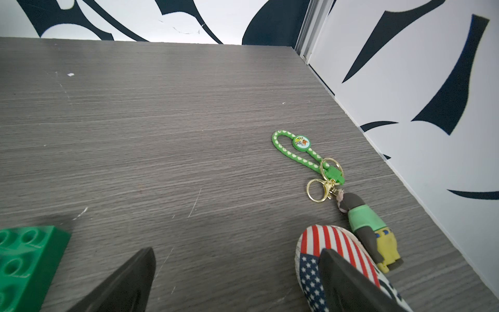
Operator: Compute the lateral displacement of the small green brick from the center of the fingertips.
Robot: left by 0.136 meters
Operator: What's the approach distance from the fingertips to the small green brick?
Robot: 0.016 meters
